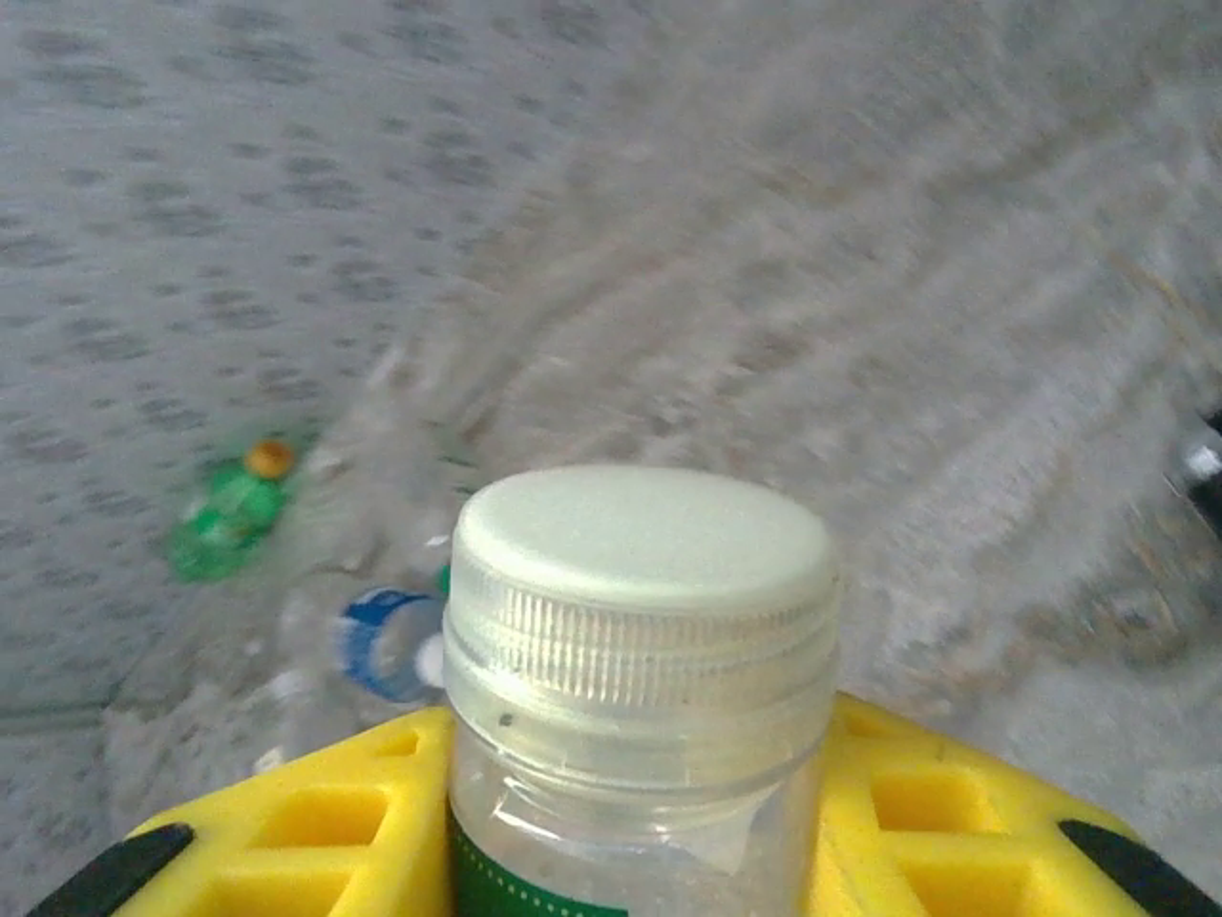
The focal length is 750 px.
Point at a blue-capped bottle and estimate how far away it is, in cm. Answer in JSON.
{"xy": [390, 642], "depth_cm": 42.3}
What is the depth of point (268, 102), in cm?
41.8
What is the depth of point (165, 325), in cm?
50.6
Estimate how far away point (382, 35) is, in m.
0.414
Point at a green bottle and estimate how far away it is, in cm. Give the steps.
Position in the image: (228, 520)
Edges: (201, 489), (267, 531)
Apparent size = sqrt((267 - 201)^2 + (531 - 489)^2) = 78 px
True size: about 6.1 cm
Distance from the camera = focal length * true size / apparent size = 750 * 6.1 / 78 = 58.7 cm
